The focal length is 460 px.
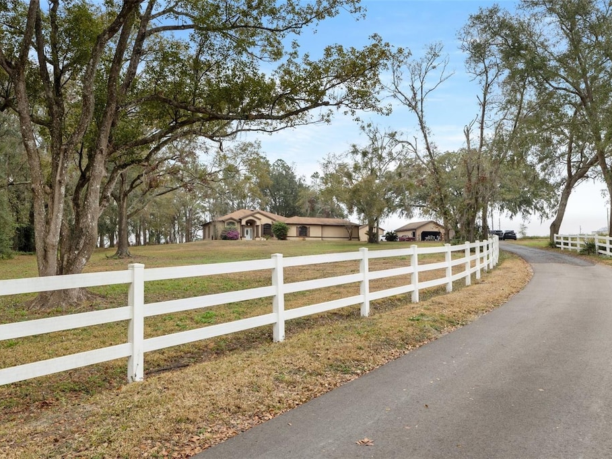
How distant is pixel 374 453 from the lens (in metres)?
3.31

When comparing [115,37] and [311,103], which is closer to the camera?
[311,103]

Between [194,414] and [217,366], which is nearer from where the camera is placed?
[194,414]

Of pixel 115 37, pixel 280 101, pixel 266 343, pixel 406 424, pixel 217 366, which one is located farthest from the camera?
pixel 115 37

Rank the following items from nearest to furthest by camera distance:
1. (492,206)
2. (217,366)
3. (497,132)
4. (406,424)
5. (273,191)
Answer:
(406,424), (217,366), (497,132), (492,206), (273,191)

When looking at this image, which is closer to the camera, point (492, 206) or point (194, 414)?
point (194, 414)

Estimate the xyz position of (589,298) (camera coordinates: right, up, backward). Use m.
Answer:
(6.34, -1.54, -10.16)

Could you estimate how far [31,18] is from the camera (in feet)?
33.8

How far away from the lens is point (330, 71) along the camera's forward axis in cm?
1153

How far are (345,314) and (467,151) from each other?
70.6ft

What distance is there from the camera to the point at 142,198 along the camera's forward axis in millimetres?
33529

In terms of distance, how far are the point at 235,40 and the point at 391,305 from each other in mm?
7527

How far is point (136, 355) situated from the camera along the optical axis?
504cm

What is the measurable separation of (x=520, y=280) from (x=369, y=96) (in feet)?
22.6

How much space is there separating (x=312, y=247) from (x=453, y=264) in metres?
27.2

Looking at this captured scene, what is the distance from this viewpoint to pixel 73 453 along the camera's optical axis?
3355 mm

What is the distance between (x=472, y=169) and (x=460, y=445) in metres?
25.7

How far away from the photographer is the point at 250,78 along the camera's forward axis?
1161 cm

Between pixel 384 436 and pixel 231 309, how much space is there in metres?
6.95

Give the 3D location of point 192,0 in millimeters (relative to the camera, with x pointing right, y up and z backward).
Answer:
(-2612, 5308, -10826)

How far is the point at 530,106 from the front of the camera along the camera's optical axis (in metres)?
26.1

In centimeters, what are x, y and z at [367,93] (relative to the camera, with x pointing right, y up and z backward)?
(159, 352, -1193)

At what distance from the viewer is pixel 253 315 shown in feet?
30.2
